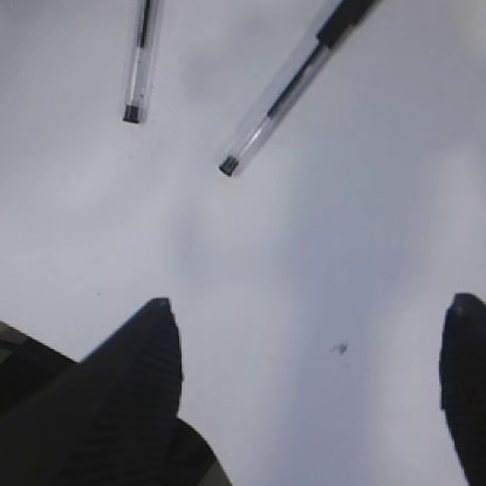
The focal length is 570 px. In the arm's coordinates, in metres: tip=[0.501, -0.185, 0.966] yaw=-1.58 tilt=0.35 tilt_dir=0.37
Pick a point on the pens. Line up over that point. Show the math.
Pens: at (316, 50)
Spot straight below the gripper: (345, 207)
Gap right in the picture ≈ -0.015 m
Gap up in the picture ≈ 0.079 m
Picture right, in the arm's axes = (cos(yaw), sin(yaw)) = (cos(-1.58), sin(-1.58)) = (-0.009, -1.000)
Picture up, in the arm's axes = (-sin(yaw), cos(yaw)) = (1.000, -0.009)
Move = gap right × picture right + gap up × picture up = -0.015 × (-0.009, -1.000) + 0.079 × (1.000, -0.009) = (0.079, 0.014) m
Goal = tip + move = (0.501, -0.185) + (0.079, 0.014) = (0.580, -0.171) m
Length of the move = √(0.079² + 0.014²) = 0.080 m
Lined up before the move (within 0.02 m)? 0.080 ≥ 0.02, so no
